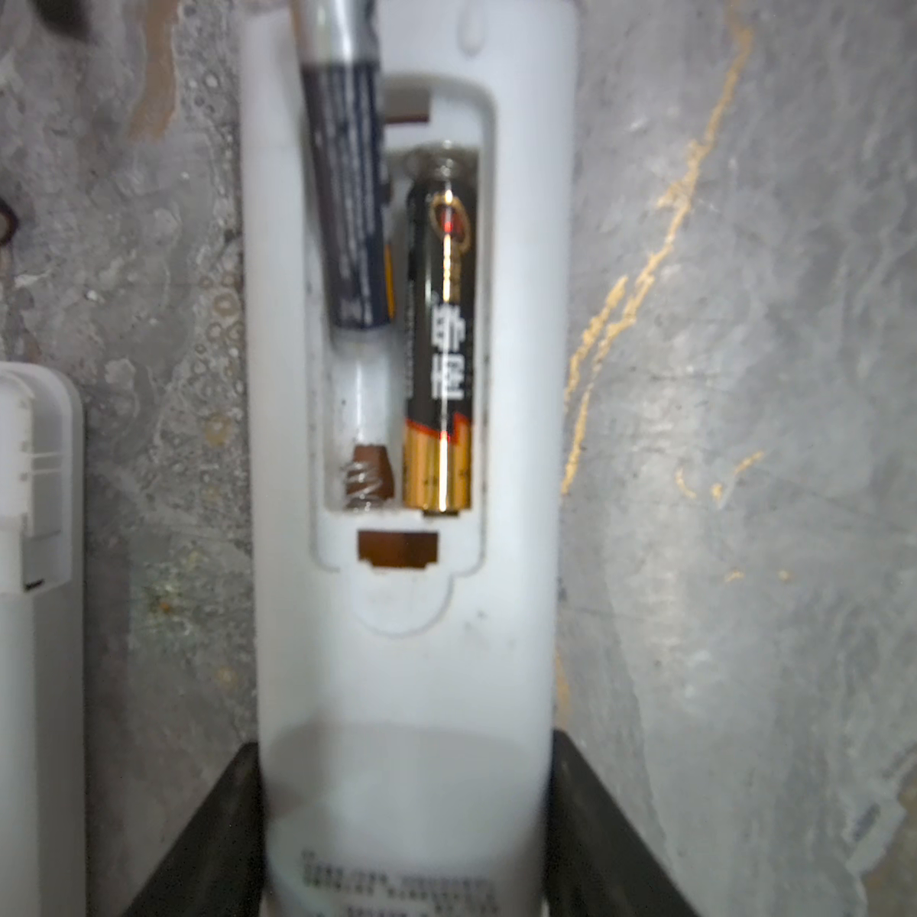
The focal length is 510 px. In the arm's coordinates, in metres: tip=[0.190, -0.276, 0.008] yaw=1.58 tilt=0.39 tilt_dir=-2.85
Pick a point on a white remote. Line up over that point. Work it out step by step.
White remote: pixel (406, 651)
Going straight down, the gripper lands at: (395, 771)
Offset right in the image ~ 0.004 m
Offset up in the image ~ 0.028 m
Image right, in the arm's axes = (cos(yaw), sin(yaw)) = (cos(1.58), sin(1.58)) = (-0.009, 1.000)
Image up, in the arm's axes = (-sin(yaw), cos(yaw)) = (-1.000, -0.009)
Move = offset right * image right + offset up * image up = 0.004 * (-0.009, 1.000) + 0.028 * (-1.000, -0.009) = (-0.028, 0.004) m
Goal = tip + move = (0.190, -0.276) + (-0.028, 0.004) = (0.162, -0.272) m
Distance to move = sqrt((-0.028)**2 + 0.004**2) = 0.028 m
Lined up before the move (within 0.02 m)? 0.028 >= 0.02, so no
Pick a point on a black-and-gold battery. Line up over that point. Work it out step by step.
Black-and-gold battery: pixel (440, 341)
Going straight down, the gripper lands at: (395, 771)
Offset right in the image ~ 0.009 m
Offset up in the image ~ 0.070 m
Image right, in the arm's axes = (cos(yaw), sin(yaw)) = (cos(1.58), sin(1.58)) = (-0.009, 1.000)
Image up, in the arm's axes = (-sin(yaw), cos(yaw)) = (-1.000, -0.009)
Move = offset right * image right + offset up * image up = 0.009 * (-0.009, 1.000) + 0.070 * (-1.000, -0.009) = (-0.070, 0.008) m
Goal = tip + move = (0.190, -0.276) + (-0.070, 0.008) = (0.120, -0.268) m
Distance to move = sqrt((-0.070)**2 + 0.008**2) = 0.070 m
Lined up before the move (within 0.02 m)? 0.070 >= 0.02, so no
